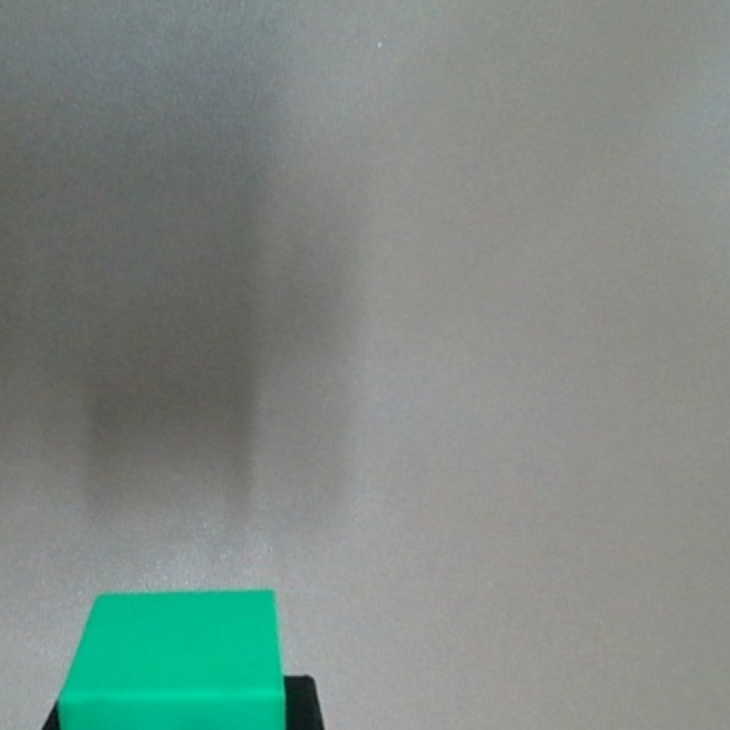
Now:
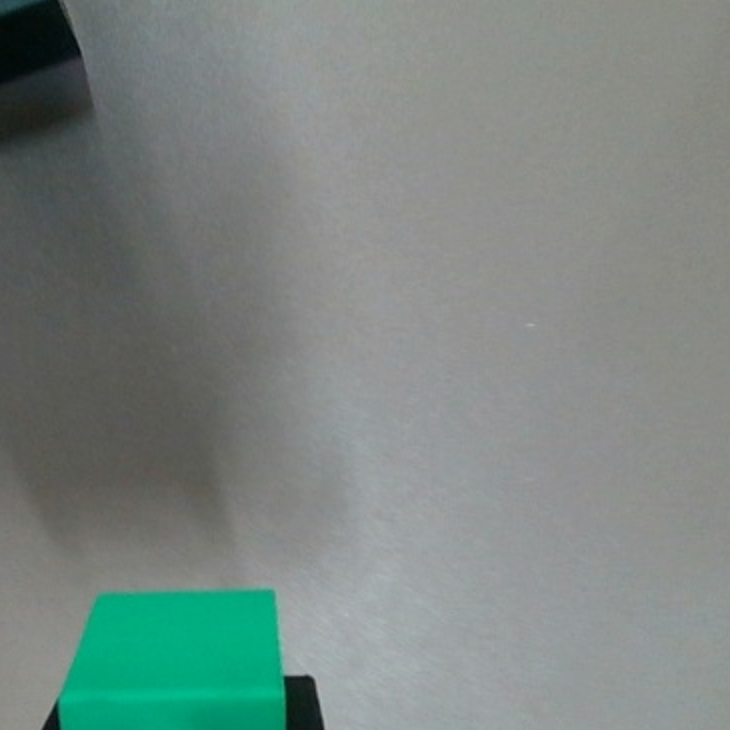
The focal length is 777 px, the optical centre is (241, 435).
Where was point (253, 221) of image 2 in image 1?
out of view
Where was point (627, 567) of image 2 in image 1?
[381, 280]
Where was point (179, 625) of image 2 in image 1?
moved
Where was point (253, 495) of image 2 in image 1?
[82, 60]
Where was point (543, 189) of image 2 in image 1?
out of view
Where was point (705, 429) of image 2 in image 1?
[491, 188]
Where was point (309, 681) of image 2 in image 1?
on the gripper
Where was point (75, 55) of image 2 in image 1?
out of view
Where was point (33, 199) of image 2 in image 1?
out of view
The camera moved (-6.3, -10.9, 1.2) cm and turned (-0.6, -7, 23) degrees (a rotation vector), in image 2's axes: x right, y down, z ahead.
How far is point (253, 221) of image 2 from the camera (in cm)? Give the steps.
In image 1: out of view, so can't triangulate
Estimated depth ≈ 21.3 cm
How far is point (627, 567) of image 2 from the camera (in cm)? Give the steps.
In image 1: (381, 280)
Lens distortion: small
Without the rotation = (381, 280) rotated by (0.6, 7, -23) degrees = (403, 205)
Parallax in y = 205 - 567 = -362 px
Pixels from centre = 205 - 435 = -230 px
Depth = (focal length · move down - pixels from centre · move ahead) / parallax = (777 · (-10.9) - (-230) · 1.2) / (-362) = (-8469.3 - (-276)) / (-362) = -8193.3 / (-362) = 22.6 cm
